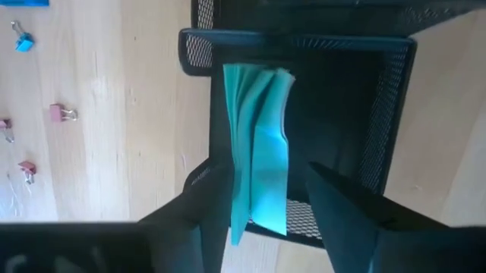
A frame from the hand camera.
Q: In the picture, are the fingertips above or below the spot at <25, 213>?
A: The fingertips appear above the spot at <25, 213> in the picture.
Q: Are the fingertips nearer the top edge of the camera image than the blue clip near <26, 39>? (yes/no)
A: No.
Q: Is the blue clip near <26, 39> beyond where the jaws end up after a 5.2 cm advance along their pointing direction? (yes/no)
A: yes
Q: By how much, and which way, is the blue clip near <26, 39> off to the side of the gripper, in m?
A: Best guess: 0.194 m left.
